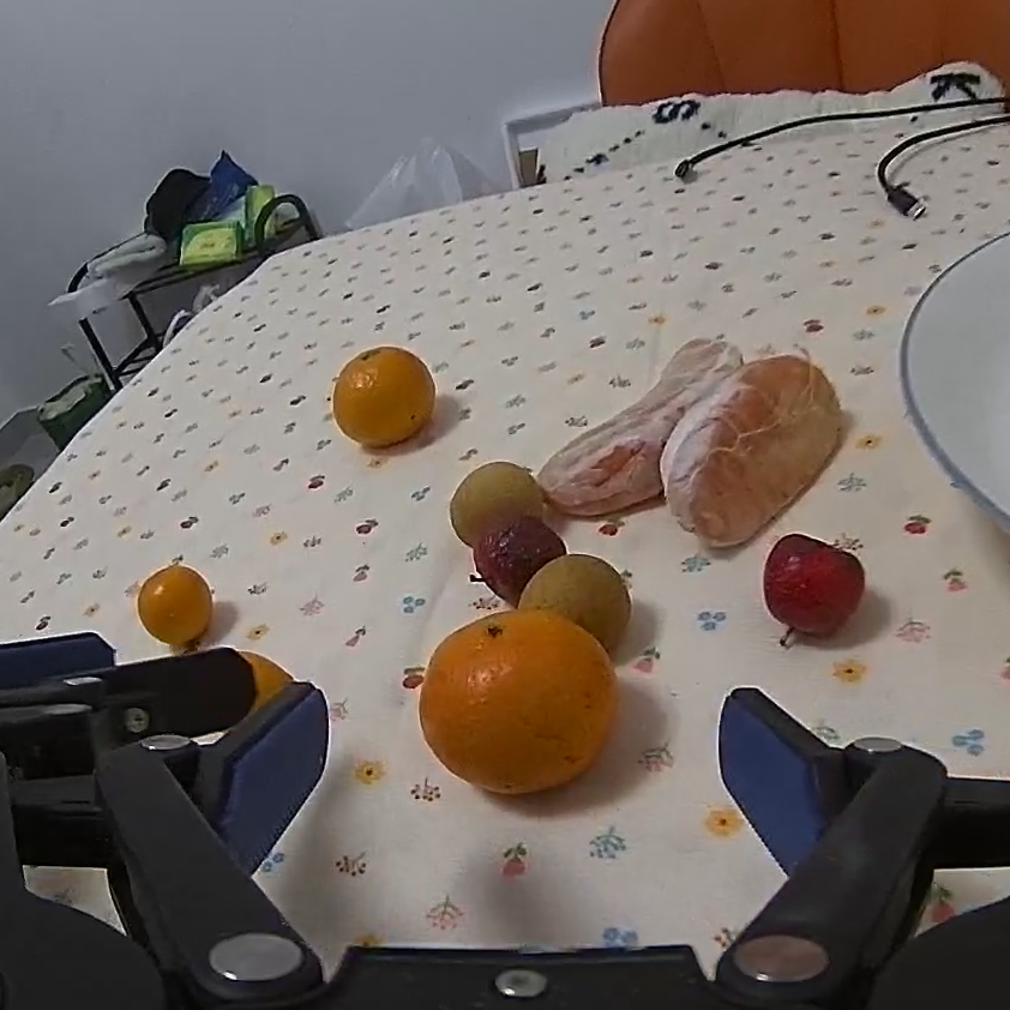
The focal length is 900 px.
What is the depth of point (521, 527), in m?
0.243
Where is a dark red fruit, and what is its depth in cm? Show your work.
Pixel: (511, 552)
Opposite edges: (485, 583), (543, 523)
Span in the image = sqrt((543 - 485)**2 + (583 - 523)**2) = 83 px
True span ~ 2.3 cm
Depth = focal length * true span / span in the image = 900 * 2.3 / 83 = 24.9 cm
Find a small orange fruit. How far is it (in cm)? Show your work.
Pixel: (518, 692)
Opposite edges: (419, 702), (615, 702)
Span in the image = 615 - 419 = 196 px
True span ~ 4.3 cm
Depth = focal length * true span / span in the image = 900 * 4.3 / 196 = 19.7 cm
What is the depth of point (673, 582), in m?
0.238
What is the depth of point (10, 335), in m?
2.410
